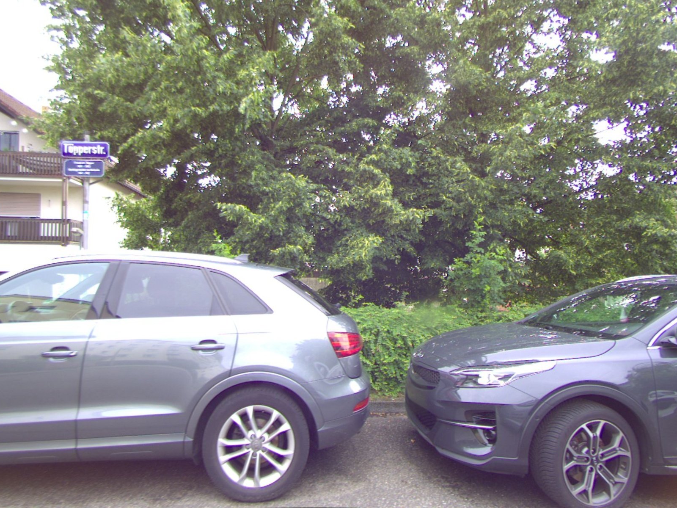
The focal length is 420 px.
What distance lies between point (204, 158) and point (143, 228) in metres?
5.72

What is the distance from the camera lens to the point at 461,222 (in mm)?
6619

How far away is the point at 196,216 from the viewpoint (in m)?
8.31

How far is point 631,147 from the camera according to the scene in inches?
344

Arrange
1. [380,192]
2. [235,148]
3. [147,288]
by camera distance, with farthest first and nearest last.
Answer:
[380,192] → [235,148] → [147,288]

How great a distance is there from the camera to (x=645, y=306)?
4341 mm

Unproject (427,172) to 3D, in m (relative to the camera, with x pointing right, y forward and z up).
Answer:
(1.61, 7.73, 1.43)

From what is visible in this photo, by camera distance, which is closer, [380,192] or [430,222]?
[380,192]

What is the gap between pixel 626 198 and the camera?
317 inches

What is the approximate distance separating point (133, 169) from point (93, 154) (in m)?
2.83

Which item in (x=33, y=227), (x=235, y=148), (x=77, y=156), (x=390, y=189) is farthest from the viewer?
(x=33, y=227)

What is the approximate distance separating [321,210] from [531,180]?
3.85 m

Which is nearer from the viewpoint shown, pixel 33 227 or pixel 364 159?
pixel 364 159

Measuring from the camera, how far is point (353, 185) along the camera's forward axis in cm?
648

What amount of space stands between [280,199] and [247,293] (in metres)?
2.72

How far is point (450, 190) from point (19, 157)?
62.2ft

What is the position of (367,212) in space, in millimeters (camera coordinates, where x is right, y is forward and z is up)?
(451, 6570, 631)

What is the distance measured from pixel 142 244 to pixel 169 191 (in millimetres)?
1760

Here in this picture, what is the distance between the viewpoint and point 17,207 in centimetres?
1864

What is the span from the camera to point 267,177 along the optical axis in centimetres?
661

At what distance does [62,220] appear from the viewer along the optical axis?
17.4 m

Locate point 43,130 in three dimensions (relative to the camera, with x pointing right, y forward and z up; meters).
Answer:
(-5.35, 7.30, 2.15)
